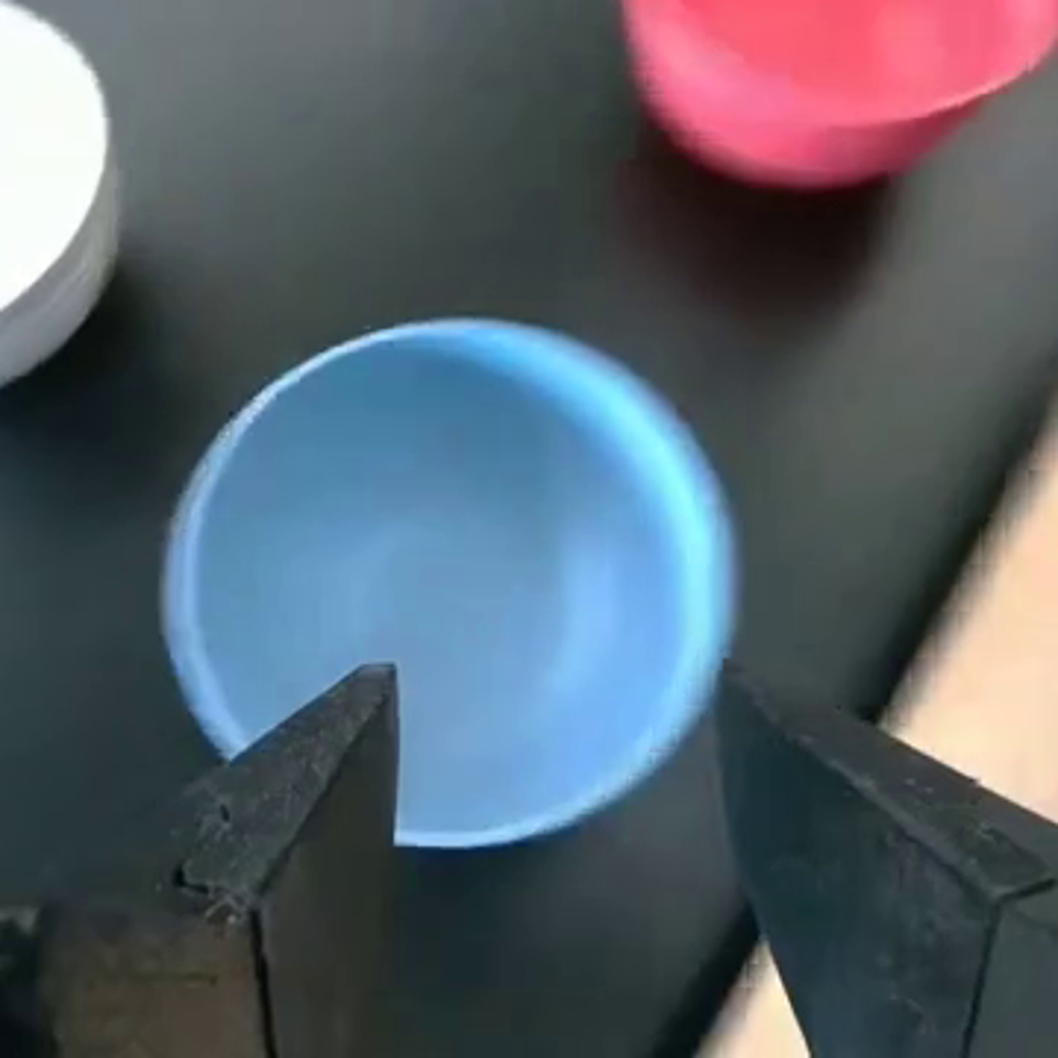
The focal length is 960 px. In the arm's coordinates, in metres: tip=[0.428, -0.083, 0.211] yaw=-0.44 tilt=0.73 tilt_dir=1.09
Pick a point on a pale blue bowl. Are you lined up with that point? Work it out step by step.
Pale blue bowl: at (451, 574)
Where the gripper would land if it went straight down: (497, 820)
Error right in the picture ≈ -0.011 m
Error up in the picture ≈ 0.087 m
Picture right, in the arm's axes = (cos(yaw), sin(yaw)) = (cos(-0.44), sin(-0.44)) = (0.905, -0.426)
Picture up, in the arm's axes = (-sin(yaw), cos(yaw)) = (0.426, 0.905)
Move = error right × picture right + error up × picture up = -0.011 × (0.905, -0.426) + 0.087 × (0.426, 0.905) = (0.027, 0.083) m
Goal = tip + move = (0.428, -0.083) + (0.027, 0.083) = (0.455, 0.000) m
Length of the move = √(0.027² + 0.083²) = 0.087 m
Lined up (within 0.02 m)? 0.087 ≥ 0.02, so no
